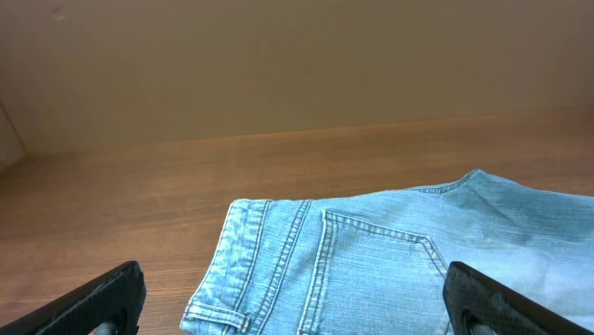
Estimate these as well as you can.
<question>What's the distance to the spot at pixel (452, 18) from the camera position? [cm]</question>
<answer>52.6 cm</answer>
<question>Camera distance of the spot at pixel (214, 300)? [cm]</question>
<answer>24.7 cm</answer>
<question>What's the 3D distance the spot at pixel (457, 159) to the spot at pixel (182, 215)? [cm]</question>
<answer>41.4 cm</answer>
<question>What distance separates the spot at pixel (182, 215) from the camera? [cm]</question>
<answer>41.5 cm</answer>
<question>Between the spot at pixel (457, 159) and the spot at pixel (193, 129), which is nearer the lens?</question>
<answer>The spot at pixel (457, 159)</answer>
